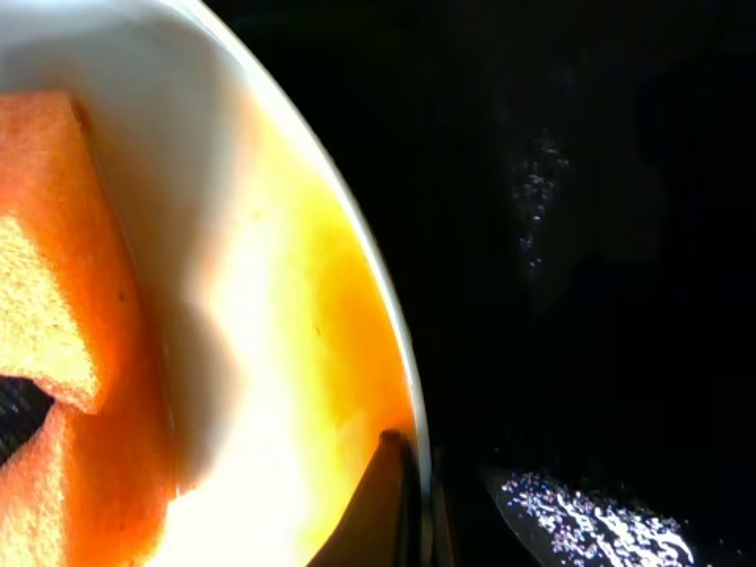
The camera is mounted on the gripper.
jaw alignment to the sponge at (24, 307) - Left 5.7 centimetres and up 3.6 centimetres.
